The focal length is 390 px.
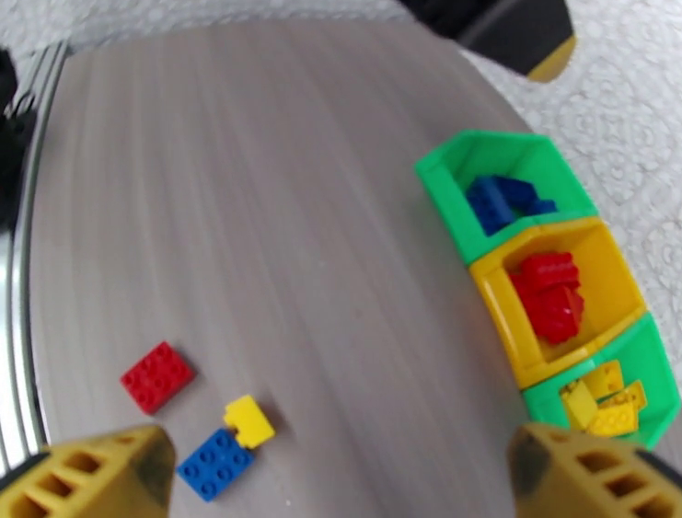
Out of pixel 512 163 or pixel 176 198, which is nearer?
pixel 176 198

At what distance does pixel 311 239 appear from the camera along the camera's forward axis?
34.3 centimetres

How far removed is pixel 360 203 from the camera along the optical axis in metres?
0.377

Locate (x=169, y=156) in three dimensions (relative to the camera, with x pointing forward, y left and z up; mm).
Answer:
(354, 175, 104)

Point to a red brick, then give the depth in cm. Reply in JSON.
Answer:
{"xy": [159, 376], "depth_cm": 23.6}

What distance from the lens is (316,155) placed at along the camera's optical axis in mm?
396

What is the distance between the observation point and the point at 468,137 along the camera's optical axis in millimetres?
355

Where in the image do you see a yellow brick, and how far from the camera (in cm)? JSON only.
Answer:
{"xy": [248, 420], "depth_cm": 22.7}

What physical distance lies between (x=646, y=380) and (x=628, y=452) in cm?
36.3

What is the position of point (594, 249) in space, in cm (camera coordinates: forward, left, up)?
(36.0, -28.4, 1.1)

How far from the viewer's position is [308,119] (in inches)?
16.71

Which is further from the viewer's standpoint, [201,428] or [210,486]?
[201,428]

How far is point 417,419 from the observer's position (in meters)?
0.281

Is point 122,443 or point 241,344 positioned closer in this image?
point 122,443

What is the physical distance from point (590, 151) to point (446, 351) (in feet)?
1.394

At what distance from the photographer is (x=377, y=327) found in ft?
1.032

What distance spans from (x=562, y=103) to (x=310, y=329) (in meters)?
0.536

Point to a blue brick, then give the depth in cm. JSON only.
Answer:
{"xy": [214, 464], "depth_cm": 21.5}

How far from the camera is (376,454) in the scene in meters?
0.260

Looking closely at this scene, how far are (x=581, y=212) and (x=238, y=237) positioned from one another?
1.122 feet
